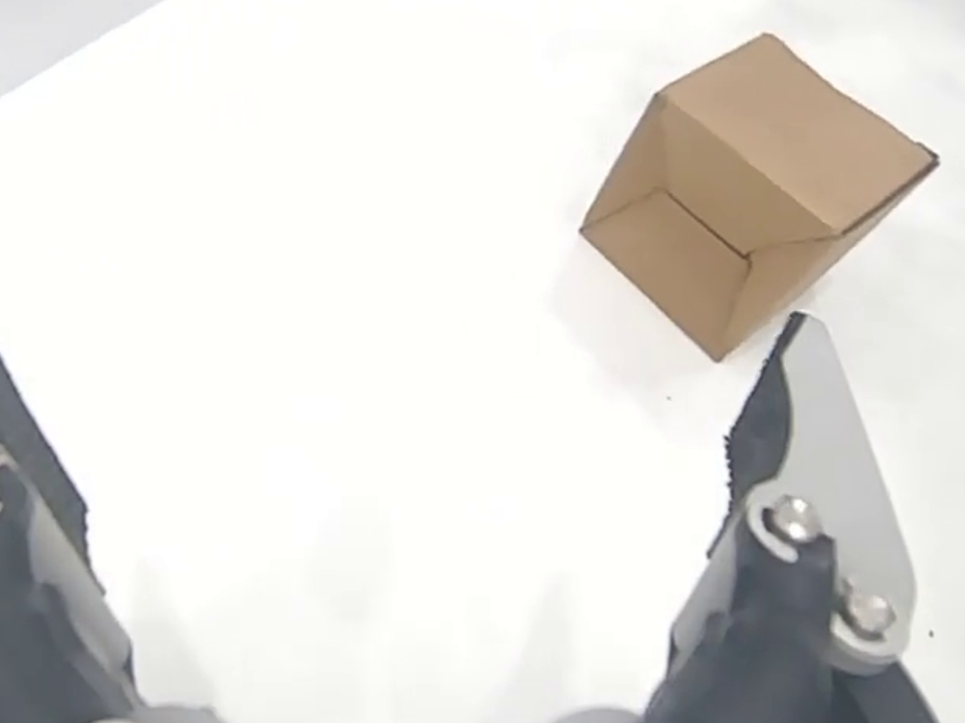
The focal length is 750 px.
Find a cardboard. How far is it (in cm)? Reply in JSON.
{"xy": [747, 178], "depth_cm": 25.6}
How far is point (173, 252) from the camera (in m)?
0.285
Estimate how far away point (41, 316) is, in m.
0.259
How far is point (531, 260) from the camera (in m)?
0.314
